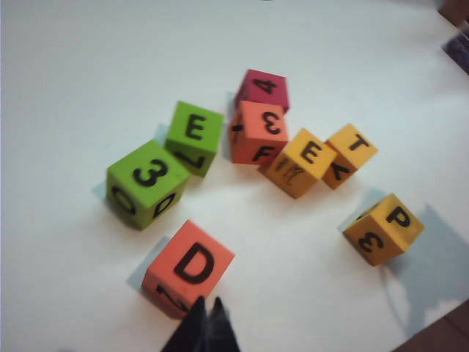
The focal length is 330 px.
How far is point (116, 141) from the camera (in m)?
0.35
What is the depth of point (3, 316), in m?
0.24
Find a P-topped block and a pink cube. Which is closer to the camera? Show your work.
P-topped block: at (382, 234), depth ~ 34.6 cm
Pink cube: at (261, 87), depth ~ 39.1 cm
Depths: 34.6 < 39.1
Answer: P-topped block
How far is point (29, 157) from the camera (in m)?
0.31
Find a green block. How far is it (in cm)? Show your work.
Position in the image: (145, 182)
Opposite edges: (119, 207), (171, 155)
Size in the image = sqrt((171 - 119)**2 + (207 - 155)**2) = 74 px
Actual size ~ 6.7 cm
Distance from the camera = focal length * actual size / size in the image = 330 * 6.7 / 74 = 29.9 cm
